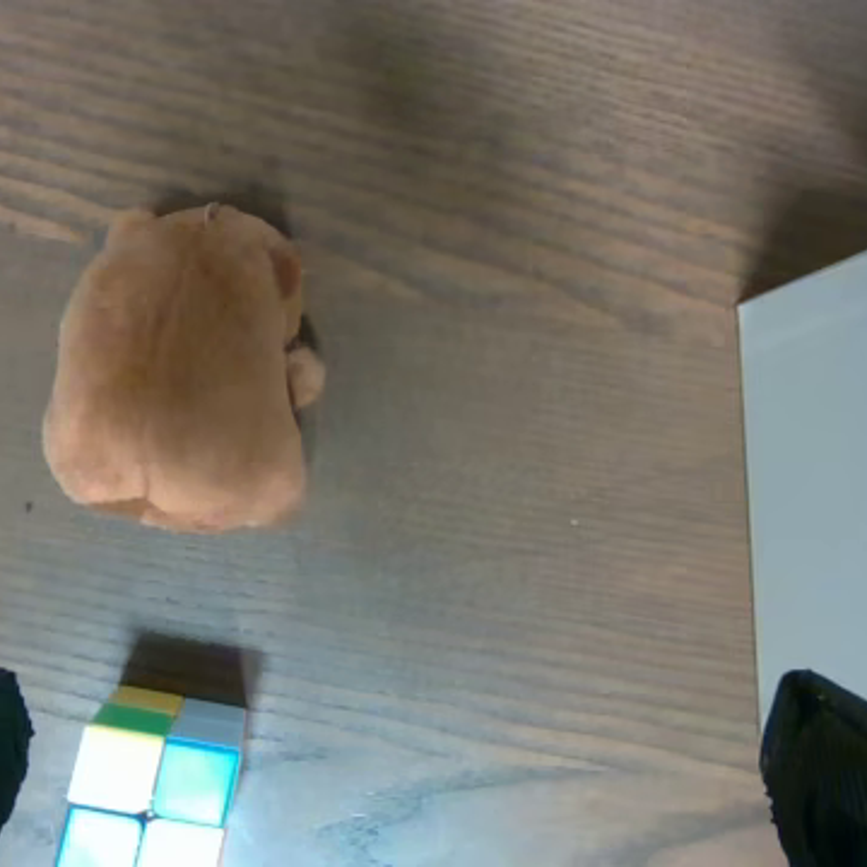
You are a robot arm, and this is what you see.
Compared with the colour cube at pixel column 155, row 769, does the brown plush toy have more room between it and the photo's top edge? No.
If you cut the photo in half but wanted to keep the brown plush toy, which half would you keep, left or right? Left.
